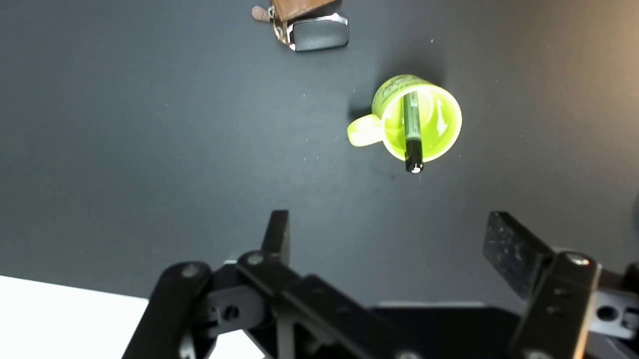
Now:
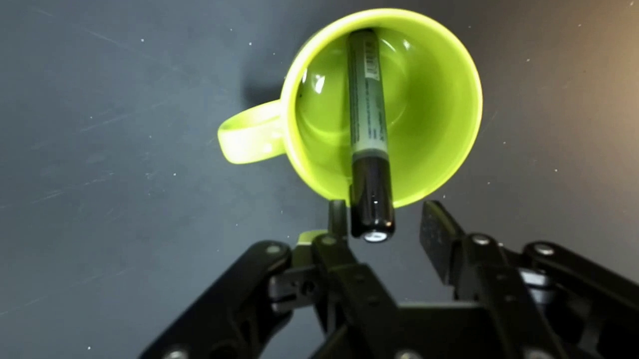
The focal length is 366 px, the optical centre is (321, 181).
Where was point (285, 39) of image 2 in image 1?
[368, 85]
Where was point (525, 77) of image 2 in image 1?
[494, 88]
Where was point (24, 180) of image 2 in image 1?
[244, 168]
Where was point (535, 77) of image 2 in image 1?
[499, 87]
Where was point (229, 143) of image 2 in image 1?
[357, 139]
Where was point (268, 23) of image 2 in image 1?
[360, 79]
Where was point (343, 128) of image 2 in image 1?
[400, 125]
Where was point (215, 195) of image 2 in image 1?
[335, 167]
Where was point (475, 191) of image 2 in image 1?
[475, 151]
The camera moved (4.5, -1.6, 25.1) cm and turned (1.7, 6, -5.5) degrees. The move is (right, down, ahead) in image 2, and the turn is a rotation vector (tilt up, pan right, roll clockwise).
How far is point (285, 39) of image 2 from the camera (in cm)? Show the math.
Same point in image 1: (368, 85)
Lens distortion: small
Without the rotation = (368, 85) rotated by (-1.7, -6, 5.5) degrees = (338, 100)
Shift in y = 100 - 39 = 61 px
Pixels from centre = 100 - 181 = -81 px
Depth = (focal length * move down - pixels from centre * move ahead) / shift = (366 * (-1.6) - (-81) * 25.1) / 61 = (-585.6 - (-2033.1)) / 61 = 1447.5 / 61 = 23.7 cm
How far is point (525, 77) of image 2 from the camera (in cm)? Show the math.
Same point in image 1: (494, 88)
Lens distortion: small
Without the rotation = (494, 88) rotated by (-1.7, -6, 5.5) degrees = (455, 118)
Shift in x = 455 - 525 = -70 px
Pixels from centre = 455 - 321 = 134 px
Depth = (focal length * move right - pixels from centre * move ahead) / shift = (366 * 4.5 - 134 * 25.1) / (-70) = (1647 - 3363.4) / (-70) = -1716.4 / (-70) = 24.5 cm
